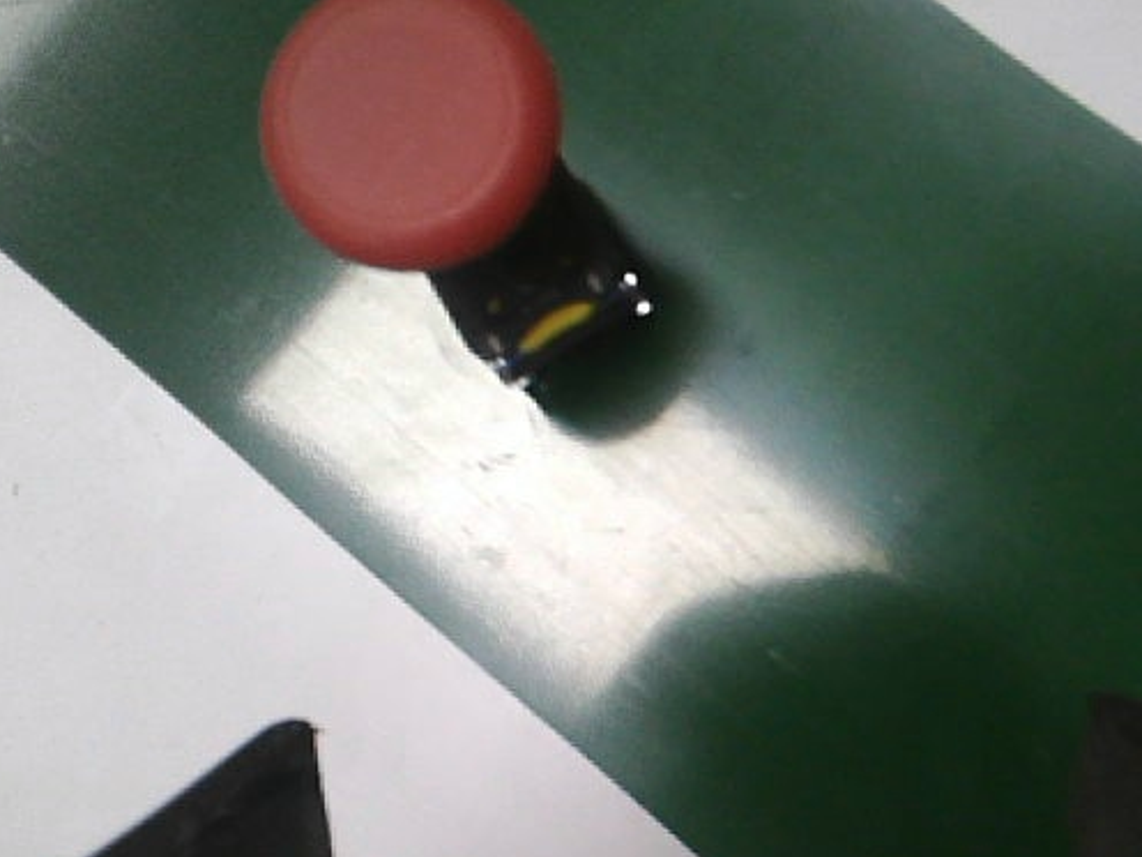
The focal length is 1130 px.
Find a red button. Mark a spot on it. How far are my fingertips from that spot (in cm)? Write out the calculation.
Where the fingertips would meet: at (721, 798), depth ≈ 11.7 cm
Red button: at (410, 109), depth ≈ 12.9 cm
Ahead = object depth - fingertip depth = 12.9 - 11.7 = 1.2 cm
Right of the fingertips ≈ -3.5 cm
Down from the fingertips ≈ -7.5 cm
Total distance = √(ahead² + right² + down²) = √(1.2² + (-3.5)² + (-7.5)²) = 8.4 cm
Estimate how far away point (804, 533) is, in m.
0.201
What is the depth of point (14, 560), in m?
0.291
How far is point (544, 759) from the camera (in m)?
0.272
